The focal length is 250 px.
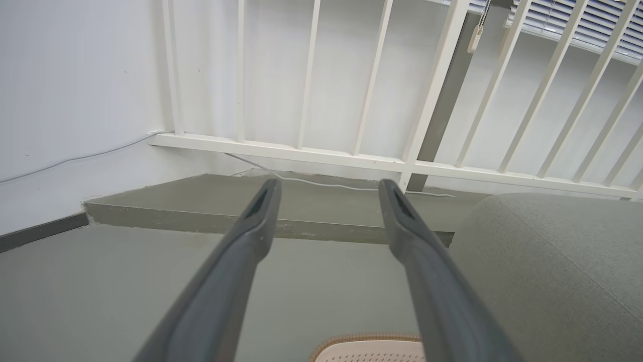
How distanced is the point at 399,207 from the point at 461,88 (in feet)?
3.412

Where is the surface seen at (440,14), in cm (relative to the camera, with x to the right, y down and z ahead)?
(43.4, -57.2, 86.7)

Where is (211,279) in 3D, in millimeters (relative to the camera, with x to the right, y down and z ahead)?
(-29, 28, 64)

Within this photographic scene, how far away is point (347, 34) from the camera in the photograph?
0.876m

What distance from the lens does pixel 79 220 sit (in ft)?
2.237

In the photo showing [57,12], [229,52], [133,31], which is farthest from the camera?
[229,52]

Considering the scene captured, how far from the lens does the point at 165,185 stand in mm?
826

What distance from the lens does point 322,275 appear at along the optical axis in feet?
2.255

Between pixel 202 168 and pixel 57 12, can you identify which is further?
pixel 202 168

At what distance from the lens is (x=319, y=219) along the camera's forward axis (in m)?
0.791

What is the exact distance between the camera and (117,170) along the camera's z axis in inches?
27.80

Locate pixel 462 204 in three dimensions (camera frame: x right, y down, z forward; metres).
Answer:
(0.596, 0.134, 1.025)

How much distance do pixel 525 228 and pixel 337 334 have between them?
46.5 cm

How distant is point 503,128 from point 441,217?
45.1cm

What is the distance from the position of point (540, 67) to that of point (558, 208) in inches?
25.56

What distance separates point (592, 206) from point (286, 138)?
37.04 inches

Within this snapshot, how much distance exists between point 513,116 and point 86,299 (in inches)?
56.86

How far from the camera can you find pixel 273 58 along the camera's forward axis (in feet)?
2.930

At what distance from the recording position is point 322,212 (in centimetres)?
82.9

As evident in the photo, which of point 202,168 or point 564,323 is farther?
point 202,168

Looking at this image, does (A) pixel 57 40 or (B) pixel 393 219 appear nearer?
(B) pixel 393 219

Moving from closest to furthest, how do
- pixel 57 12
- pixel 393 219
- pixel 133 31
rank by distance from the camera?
pixel 393 219 → pixel 57 12 → pixel 133 31

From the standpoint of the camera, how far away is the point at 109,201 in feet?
2.302
